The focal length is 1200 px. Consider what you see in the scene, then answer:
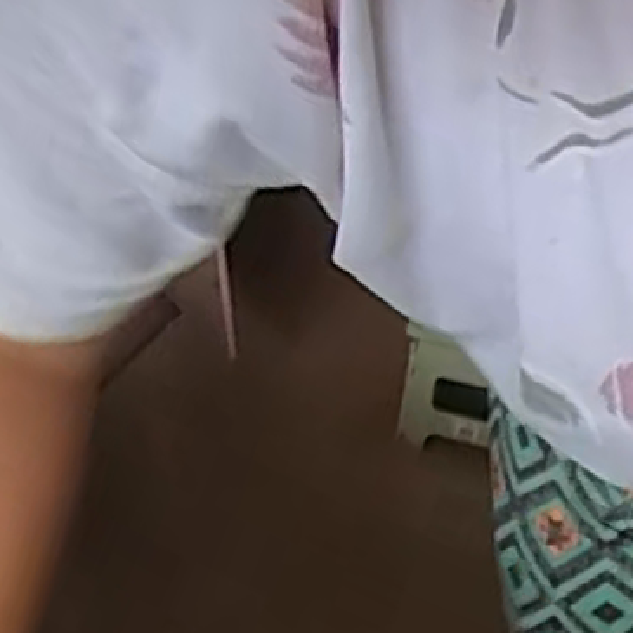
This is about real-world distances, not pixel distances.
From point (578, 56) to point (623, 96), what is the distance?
12mm

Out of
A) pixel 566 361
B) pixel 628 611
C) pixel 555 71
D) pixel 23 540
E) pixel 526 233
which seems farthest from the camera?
pixel 628 611

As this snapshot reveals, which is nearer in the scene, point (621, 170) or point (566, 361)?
point (621, 170)

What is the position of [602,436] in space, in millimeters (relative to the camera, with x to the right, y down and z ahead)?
(83, 35, 347)

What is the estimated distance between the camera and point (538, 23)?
0.245 metres

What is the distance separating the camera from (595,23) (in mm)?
240

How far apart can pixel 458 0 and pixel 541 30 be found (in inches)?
0.89

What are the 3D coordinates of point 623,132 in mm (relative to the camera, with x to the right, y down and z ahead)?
(62, -37, 251)

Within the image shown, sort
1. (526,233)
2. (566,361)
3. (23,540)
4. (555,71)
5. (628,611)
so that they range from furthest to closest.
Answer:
(628,611) → (23,540) → (566,361) → (526,233) → (555,71)

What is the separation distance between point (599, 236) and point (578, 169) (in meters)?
0.016

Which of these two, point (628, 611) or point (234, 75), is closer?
point (234, 75)

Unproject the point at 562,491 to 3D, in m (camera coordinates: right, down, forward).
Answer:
(0.131, 0.094, 0.636)

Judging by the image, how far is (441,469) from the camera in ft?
5.595

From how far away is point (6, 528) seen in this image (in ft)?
1.408

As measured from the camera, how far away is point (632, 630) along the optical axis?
659 millimetres

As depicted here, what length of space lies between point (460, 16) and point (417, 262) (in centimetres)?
9.5

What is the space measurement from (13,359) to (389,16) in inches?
9.07

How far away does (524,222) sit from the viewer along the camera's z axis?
0.932ft

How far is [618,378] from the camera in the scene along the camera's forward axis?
12.17 inches

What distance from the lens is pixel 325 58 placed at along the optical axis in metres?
0.267

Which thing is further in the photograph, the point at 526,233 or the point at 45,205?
the point at 45,205

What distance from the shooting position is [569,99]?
254 millimetres

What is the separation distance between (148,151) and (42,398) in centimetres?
17.9
